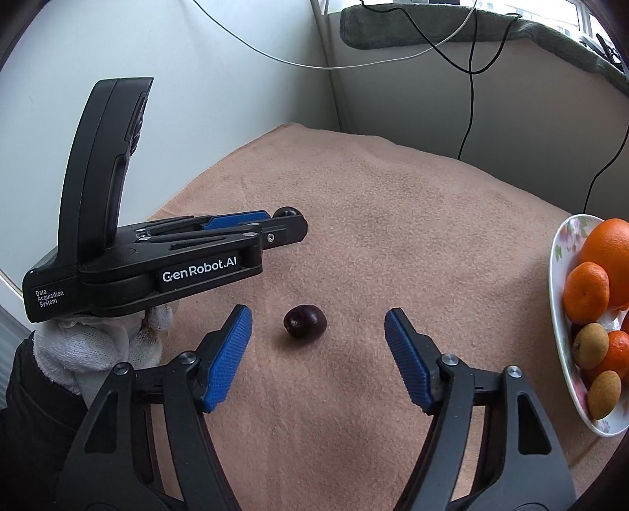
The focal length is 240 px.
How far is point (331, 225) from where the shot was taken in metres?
0.199

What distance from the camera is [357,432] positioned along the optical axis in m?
0.099

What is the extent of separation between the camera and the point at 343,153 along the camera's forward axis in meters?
0.268

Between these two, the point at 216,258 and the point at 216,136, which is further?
the point at 216,136

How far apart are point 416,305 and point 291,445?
113 mm

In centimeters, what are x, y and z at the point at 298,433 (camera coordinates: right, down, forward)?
(-1.0, 10.1, 10.3)

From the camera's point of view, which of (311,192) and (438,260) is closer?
(438,260)

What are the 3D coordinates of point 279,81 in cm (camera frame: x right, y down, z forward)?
(-6.0, -27.1, 32.3)

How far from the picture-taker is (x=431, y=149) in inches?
14.17

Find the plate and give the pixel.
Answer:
(557,275)

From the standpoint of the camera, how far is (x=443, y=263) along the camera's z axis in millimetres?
153

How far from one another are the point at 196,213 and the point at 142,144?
0.117 metres

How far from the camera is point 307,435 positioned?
102 millimetres

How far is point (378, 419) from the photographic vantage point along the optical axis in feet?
0.334

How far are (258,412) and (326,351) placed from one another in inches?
2.22

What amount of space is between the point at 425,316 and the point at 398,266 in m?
0.042

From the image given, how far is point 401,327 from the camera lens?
3.69 inches

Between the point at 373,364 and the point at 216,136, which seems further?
the point at 216,136
